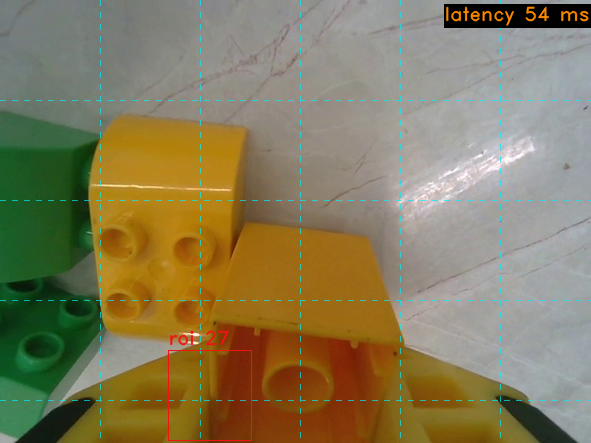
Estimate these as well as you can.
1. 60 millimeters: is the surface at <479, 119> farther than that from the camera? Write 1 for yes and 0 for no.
1
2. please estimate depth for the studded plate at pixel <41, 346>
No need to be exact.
~91 millimeters
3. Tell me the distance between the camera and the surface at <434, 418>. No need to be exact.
~57 millimeters
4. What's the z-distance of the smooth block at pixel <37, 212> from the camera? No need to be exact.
~78 millimeters
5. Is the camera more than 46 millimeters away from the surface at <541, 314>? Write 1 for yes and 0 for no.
1
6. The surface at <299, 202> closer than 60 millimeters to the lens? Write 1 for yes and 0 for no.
0
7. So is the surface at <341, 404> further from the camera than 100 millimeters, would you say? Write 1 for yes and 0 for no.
0
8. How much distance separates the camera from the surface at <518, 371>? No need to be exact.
~118 millimeters
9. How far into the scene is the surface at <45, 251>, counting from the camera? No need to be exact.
~83 millimeters
